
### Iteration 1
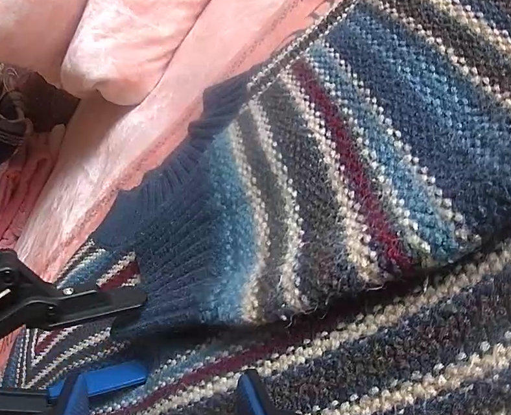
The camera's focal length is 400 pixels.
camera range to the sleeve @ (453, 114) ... 5 inches
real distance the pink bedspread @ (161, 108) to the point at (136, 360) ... 11 inches
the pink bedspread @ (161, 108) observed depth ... 16 inches

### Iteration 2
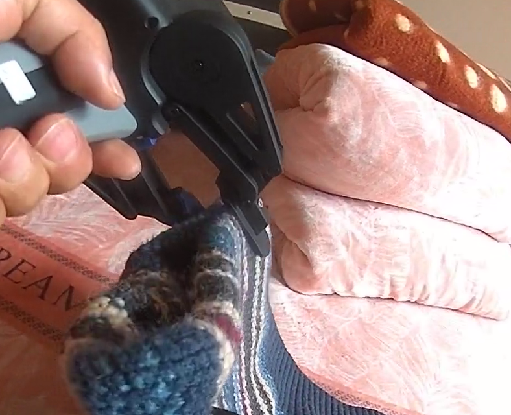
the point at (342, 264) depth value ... 21 inches
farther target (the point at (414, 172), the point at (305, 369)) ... The point at (414, 172)
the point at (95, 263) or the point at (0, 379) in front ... The point at (0, 379)
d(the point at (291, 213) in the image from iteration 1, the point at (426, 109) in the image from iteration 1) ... 3 inches
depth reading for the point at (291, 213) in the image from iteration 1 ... 6 inches
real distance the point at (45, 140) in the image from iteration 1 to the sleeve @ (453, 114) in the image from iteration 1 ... 39 inches
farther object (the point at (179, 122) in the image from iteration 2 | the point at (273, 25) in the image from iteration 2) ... The point at (273, 25) in the image from iteration 2
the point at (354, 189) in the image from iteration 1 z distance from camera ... 5 inches
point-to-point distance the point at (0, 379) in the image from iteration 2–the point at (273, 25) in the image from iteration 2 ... 65 inches
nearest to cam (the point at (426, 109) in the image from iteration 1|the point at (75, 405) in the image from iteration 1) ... The point at (75, 405) in the image from iteration 1
